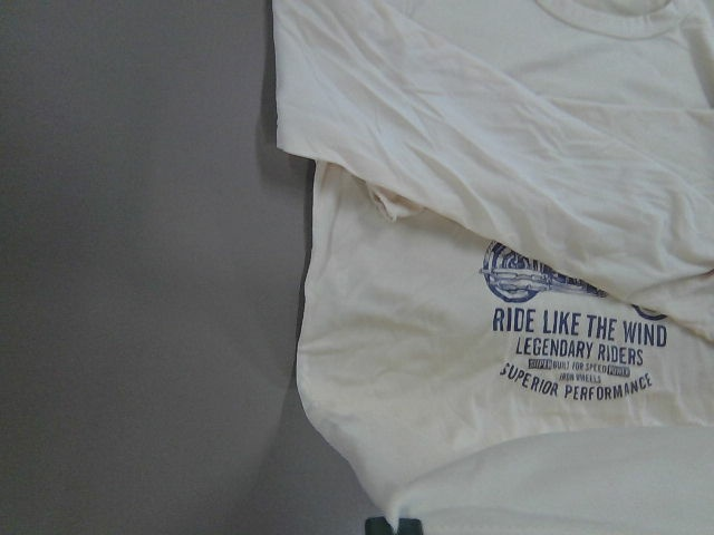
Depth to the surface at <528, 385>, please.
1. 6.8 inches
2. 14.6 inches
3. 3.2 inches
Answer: 2
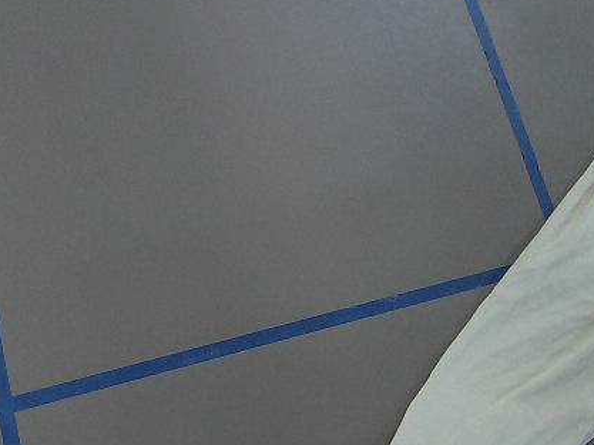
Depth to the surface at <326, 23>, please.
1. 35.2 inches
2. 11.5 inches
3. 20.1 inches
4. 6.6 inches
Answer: 3
